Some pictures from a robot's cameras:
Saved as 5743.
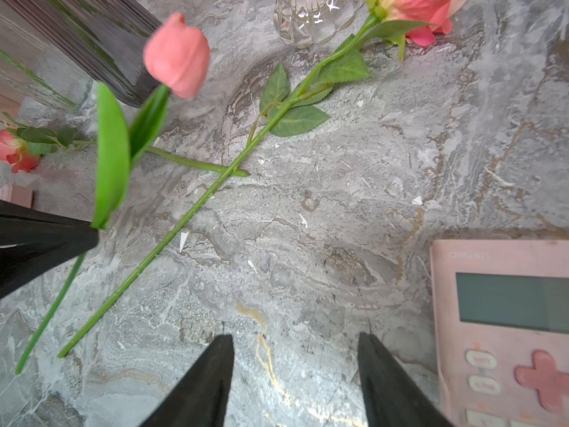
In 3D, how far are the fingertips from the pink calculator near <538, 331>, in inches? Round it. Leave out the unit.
5
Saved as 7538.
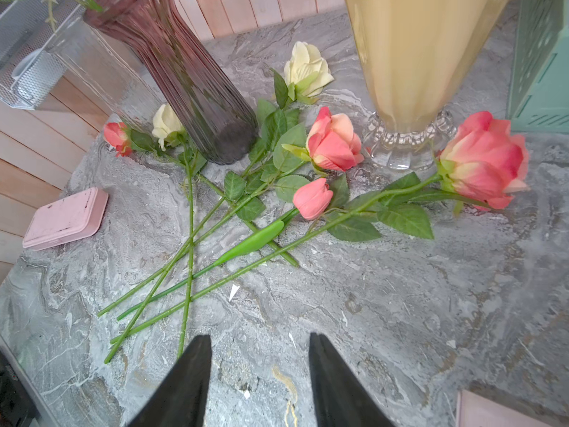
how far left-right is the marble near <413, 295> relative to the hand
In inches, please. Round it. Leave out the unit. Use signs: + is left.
-5
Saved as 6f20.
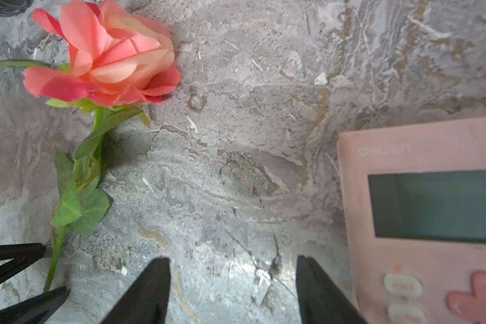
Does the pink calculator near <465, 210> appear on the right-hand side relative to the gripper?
yes
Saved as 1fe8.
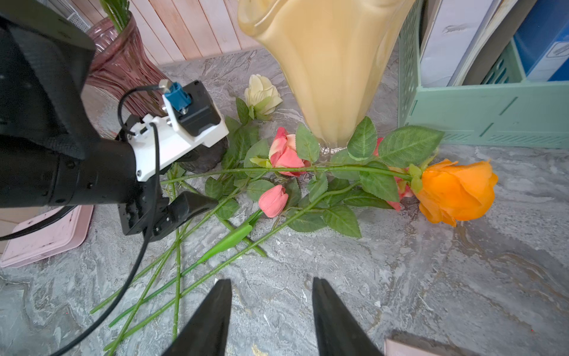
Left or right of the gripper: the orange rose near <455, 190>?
right
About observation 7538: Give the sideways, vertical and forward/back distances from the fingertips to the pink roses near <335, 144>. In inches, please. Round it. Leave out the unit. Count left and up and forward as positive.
-3, +1, +8
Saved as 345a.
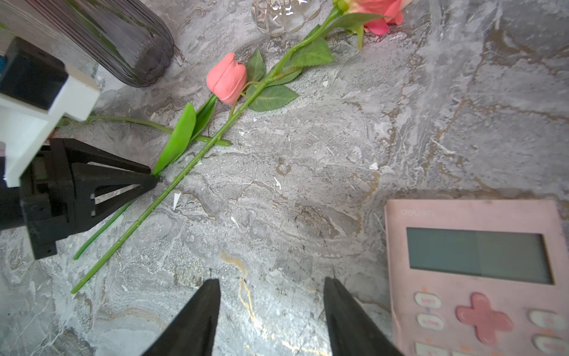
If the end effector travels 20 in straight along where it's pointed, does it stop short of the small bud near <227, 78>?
no
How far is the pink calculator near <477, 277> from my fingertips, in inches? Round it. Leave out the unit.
5
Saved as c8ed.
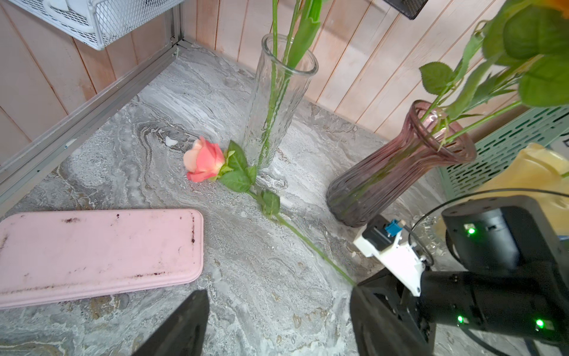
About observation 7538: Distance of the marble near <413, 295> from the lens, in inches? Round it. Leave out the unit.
8
